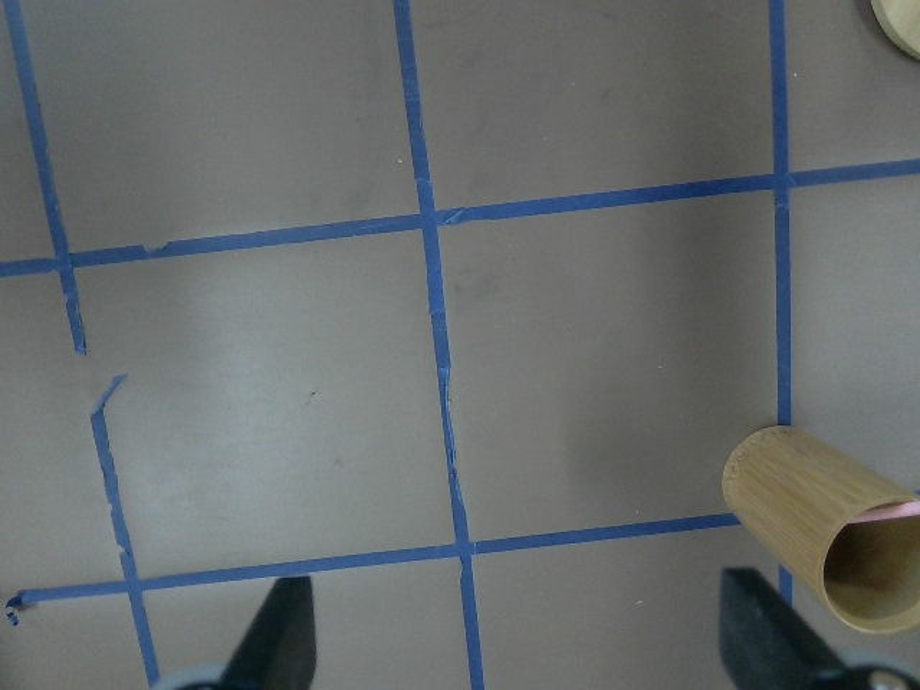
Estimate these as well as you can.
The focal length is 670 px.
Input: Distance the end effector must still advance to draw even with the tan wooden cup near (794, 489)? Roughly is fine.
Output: 0.24 metres along the approach axis.
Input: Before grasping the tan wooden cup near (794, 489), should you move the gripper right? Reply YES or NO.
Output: YES.
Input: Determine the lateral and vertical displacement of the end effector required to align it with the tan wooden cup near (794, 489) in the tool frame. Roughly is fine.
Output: You'd move 0.19 metres to the right and 0.06 metres down.
